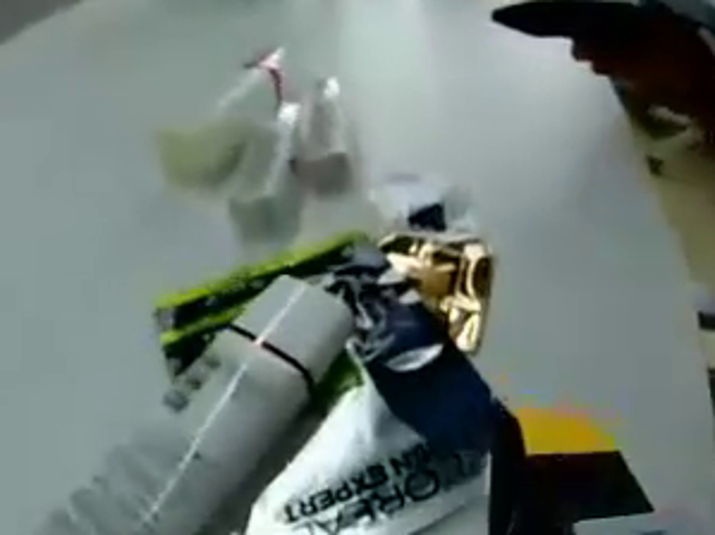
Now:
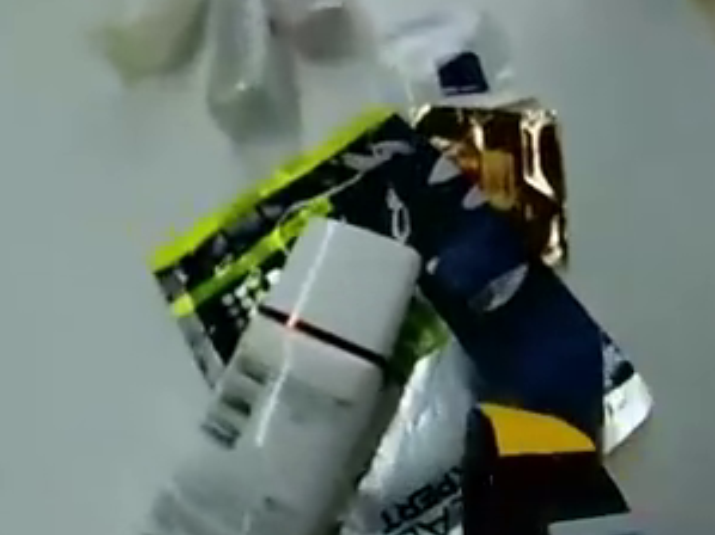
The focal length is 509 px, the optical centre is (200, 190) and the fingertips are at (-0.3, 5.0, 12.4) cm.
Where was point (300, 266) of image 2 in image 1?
[268, 304]
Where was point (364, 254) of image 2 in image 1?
[322, 305]
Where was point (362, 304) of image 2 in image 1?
[311, 337]
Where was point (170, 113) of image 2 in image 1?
[198, 212]
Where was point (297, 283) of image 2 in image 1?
[269, 315]
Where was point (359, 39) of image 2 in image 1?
[355, 181]
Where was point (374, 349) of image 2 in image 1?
[309, 372]
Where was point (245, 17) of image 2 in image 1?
[273, 153]
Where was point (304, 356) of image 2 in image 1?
[258, 362]
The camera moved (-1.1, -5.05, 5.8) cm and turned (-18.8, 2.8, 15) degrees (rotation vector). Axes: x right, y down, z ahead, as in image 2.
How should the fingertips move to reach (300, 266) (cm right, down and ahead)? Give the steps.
Match in image 1: (268, 304)
Lens distortion: small
Corrected for the turn = (268, 304) rotated by (18.8, -2.8, -15) degrees = (247, 119)
Shift in y = 119 - 266 = -147 px
Pixels from centre = 119 - 190 = -71 px
Depth = (focal length * move down - pixels from centre * move ahead) / shift = (509 * (-5.05) - (-71) * 5.8) / (-147) = (-2570.45 - (-411.8)) / (-147) = -2158.65 / (-147) = 14.7 cm
Right of the camera = (x - centre x) * depth / focal length = (300 - 200) * 14.7 / 509 = 2.9 cm
Down from the camera = (y - centre y) * depth / focal length = (266 - 190) * 14.7 / 509 = 2.2 cm
Offset = (right, down, depth) - fingertips = (2.9, 2.2, 14.7) - (-0.3, 5.0, 12.4) = (3.2, -2.8, 2.3) cm
Is that point where the fingertips would close? no
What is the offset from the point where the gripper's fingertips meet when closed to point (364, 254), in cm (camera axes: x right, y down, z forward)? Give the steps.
Match in image 1: (322, 305)
Lens distortion: small
Corrected for the turn = (322, 305) rotated by (18.8, -2.8, -15) degrees = (298, 106)
Shift in y = 106 - 254 = -148 px
Pixels from centre = 106 - 190 = -84 px
Depth = (focal length * move down - pixels from centre * move ahead) / shift = (509 * (-5.05) - (-84) * 5.8) / (-148) = (-2570.45 - (-487.2)) / (-148) = -2083.25 / (-148) = 14.1 cm
Right of the camera ~ 4.8 cm
Down from the camera ~ 1.9 cm
Offset = (right, down, depth) - fingertips = (4.8, 1.9, 14.1) - (-0.3, 5.0, 12.4) = (5.1, -3.1, 1.7) cm
Is that point where the fingertips would close? no
